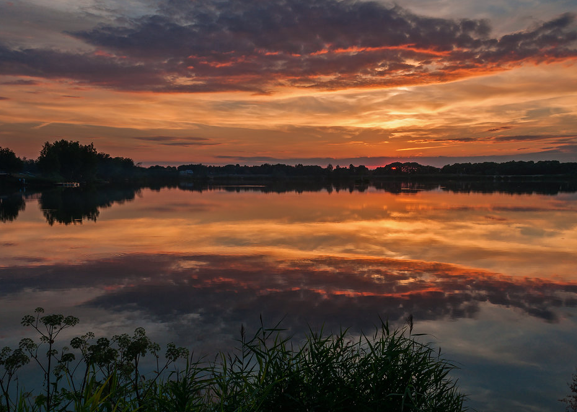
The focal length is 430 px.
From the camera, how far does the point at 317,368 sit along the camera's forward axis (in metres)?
7.78

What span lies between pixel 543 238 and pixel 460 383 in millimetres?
22005

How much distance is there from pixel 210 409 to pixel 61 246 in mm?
22890

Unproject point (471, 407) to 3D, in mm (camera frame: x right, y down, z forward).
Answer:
(3715, 4097, 8626)

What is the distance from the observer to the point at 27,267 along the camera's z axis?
21.0 meters

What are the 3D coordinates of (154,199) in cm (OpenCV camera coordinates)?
(-2257, -109, 7385)

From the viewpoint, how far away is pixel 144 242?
2777 cm

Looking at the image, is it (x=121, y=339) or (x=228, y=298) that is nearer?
(x=121, y=339)

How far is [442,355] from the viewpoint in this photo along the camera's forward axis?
425 inches

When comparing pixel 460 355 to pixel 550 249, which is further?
pixel 550 249

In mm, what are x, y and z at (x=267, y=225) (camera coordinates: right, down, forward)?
(-1707, 1590, 35331)

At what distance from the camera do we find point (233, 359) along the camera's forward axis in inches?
408

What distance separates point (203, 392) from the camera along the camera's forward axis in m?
9.23

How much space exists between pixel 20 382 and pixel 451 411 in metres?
8.91

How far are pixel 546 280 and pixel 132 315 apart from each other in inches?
631

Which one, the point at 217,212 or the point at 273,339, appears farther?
the point at 217,212

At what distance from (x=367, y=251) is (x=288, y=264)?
5275 millimetres

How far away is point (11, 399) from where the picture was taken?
28.5ft

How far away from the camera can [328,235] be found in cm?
2957

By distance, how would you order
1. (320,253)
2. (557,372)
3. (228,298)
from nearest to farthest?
(557,372) → (228,298) → (320,253)

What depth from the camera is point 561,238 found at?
2777 cm

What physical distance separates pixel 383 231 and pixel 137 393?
25921 mm

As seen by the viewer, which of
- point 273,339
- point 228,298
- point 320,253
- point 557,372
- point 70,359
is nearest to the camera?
point 70,359
